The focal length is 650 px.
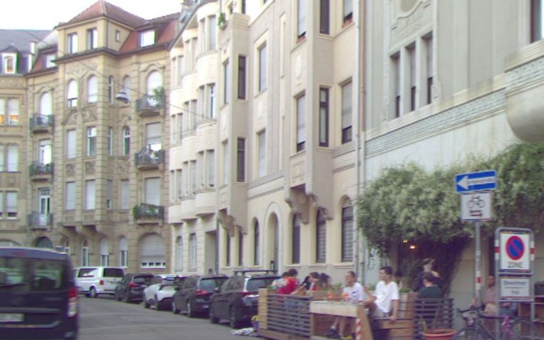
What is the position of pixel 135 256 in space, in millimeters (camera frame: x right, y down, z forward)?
(-9453, 5919, 48105)

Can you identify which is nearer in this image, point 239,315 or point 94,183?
point 239,315

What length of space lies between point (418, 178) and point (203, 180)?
22934mm

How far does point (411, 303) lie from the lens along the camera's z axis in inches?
440

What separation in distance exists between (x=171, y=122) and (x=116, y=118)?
733 centimetres

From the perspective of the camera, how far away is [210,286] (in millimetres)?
23437

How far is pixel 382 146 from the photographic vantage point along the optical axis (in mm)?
18660

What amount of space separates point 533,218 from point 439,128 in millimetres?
4174

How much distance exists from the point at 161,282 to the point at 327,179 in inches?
403

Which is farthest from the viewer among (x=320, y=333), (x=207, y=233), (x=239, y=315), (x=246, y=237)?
(x=207, y=233)

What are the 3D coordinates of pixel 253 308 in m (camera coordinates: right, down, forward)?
(-0.50, 3.51, 17.40)

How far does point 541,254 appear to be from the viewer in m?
12.1

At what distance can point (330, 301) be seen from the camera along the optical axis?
11626mm

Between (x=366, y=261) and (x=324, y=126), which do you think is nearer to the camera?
(x=366, y=261)

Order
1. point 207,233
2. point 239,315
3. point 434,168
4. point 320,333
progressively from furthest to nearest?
point 207,233 → point 239,315 → point 434,168 → point 320,333

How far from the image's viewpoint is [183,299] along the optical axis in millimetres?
24235

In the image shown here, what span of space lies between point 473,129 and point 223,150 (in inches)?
750

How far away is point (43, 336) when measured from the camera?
32.9ft

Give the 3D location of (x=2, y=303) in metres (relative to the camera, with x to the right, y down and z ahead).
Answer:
(-3.79, 1.86, 9.99)

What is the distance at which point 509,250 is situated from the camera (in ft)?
32.7

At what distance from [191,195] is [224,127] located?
9.11 meters

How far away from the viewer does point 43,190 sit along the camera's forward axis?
181 feet

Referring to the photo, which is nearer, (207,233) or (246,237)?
(246,237)
